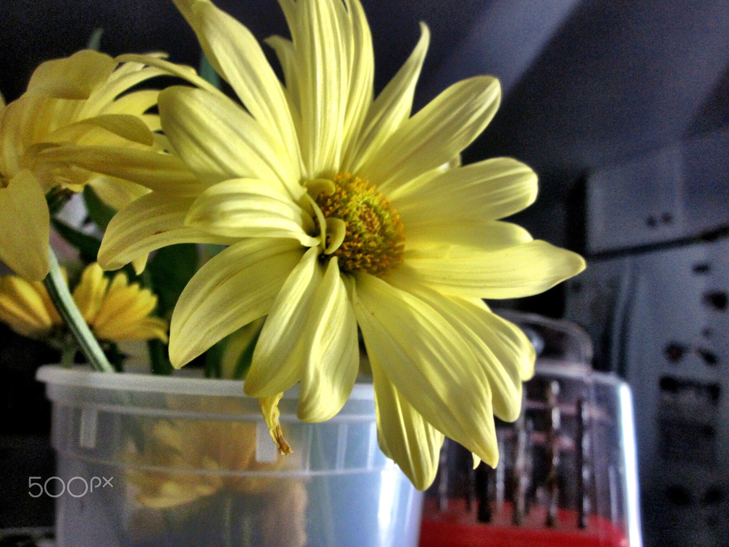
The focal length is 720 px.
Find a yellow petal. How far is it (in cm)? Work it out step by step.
Location: (427, 364)
Edges: (357, 275), (497, 460)
Size in the image = √((497 - 357)² + (460 - 275)²) = 232 px
Actual size ≈ 4.2 cm
Depth = focal length · actual size / size in the image = 720 · 4.2 / 232 = 13.0 cm
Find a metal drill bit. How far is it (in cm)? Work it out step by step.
Location: (552, 452)
Edges: (552, 525), (553, 381)
Size in the image = √((553 - 552)² + (525 - 381)²) = 144 px
Actual size ≈ 5.5 cm
Depth = focal length · actual size / size in the image = 720 · 5.5 / 144 = 27.5 cm
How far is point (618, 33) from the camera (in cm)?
30.6
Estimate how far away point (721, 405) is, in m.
0.289
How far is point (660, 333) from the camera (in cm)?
31.8
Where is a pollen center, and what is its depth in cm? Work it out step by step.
Location: (364, 226)
Edges: (338, 174), (387, 273)
Size in the image = √((387 - 338)² + (273 - 174)²) = 110 px
Actual size ≈ 2.2 cm
Depth = focal length · actual size / size in the image = 720 · 2.2 / 110 = 14.4 cm
